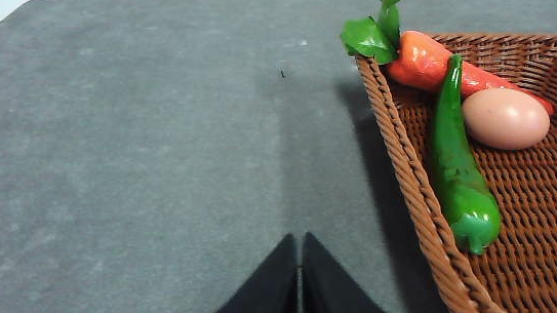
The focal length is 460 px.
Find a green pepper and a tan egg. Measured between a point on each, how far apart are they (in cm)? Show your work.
Green pepper: at (469, 204), depth ≈ 24.9 cm
Tan egg: at (505, 118), depth ≈ 32.6 cm
Offset in the image plane ≈ 7.2 cm
Depth offset = 32.6 - 24.9 = 7.7 cm
Straight-line distance = sqrt(offset in the image plane^2 + depth offset^2) = sqrt(7.2^2 + 7.7^2) = 10.5 cm
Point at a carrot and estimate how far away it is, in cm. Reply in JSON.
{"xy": [419, 67], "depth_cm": 35.8}
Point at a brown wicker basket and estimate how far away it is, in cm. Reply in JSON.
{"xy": [534, 305], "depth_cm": 23.9}
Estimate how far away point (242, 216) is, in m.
0.304
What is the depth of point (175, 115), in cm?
40.7
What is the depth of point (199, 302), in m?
0.249
